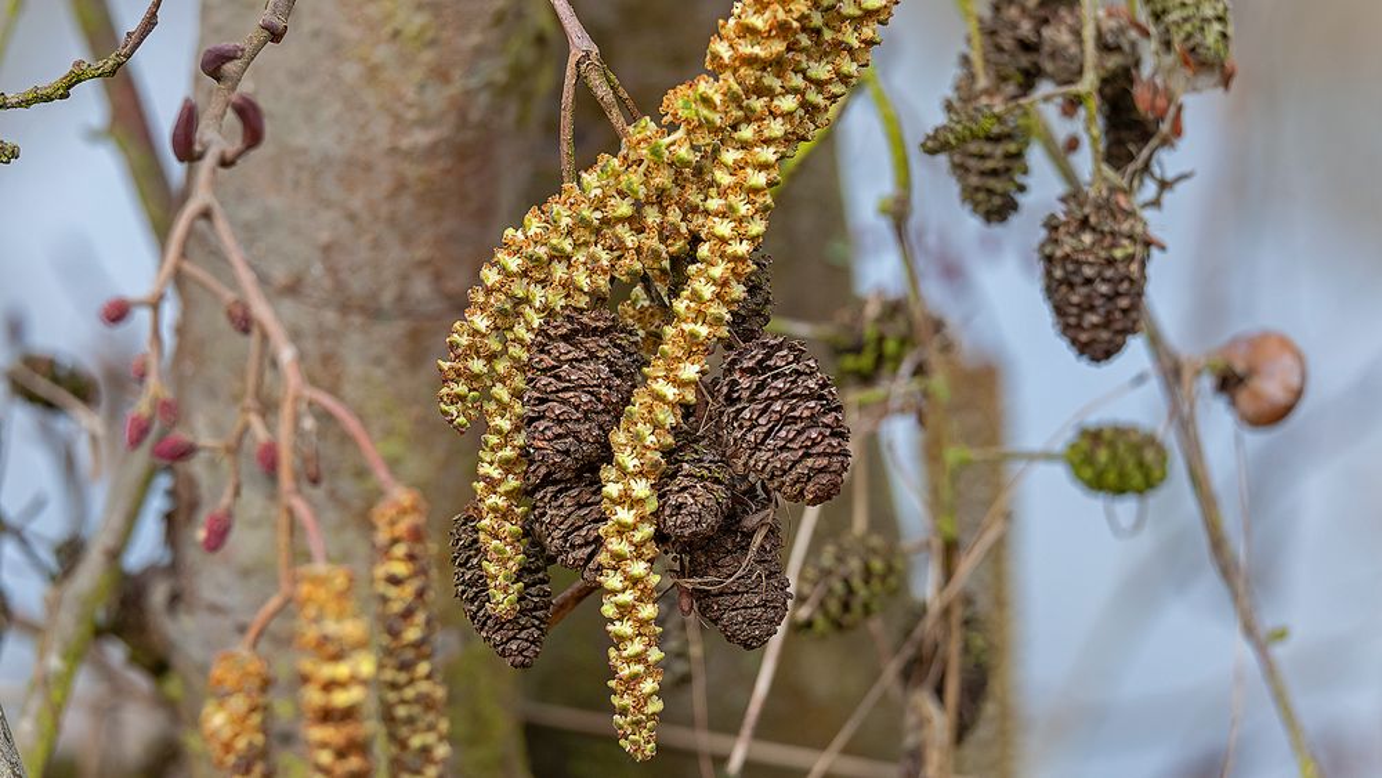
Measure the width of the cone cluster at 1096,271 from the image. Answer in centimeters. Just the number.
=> 1.2
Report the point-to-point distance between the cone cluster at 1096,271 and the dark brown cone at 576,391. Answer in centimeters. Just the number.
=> 7.9
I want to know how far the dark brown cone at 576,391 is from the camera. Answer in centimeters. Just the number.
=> 19.5
